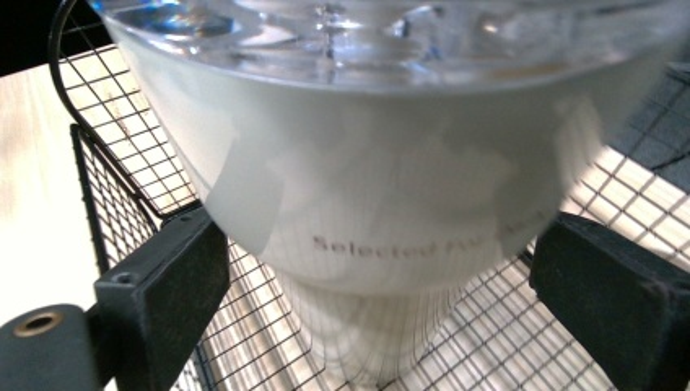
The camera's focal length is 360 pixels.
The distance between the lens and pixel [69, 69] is 41.5 centimeters.
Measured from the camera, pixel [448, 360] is 19.8 centimeters away.
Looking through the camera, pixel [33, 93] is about 38.8 centimeters away.
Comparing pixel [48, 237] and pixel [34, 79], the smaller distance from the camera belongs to pixel [48, 237].
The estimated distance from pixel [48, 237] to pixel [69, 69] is 25.5 centimeters.
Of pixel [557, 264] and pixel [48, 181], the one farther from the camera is pixel [48, 181].
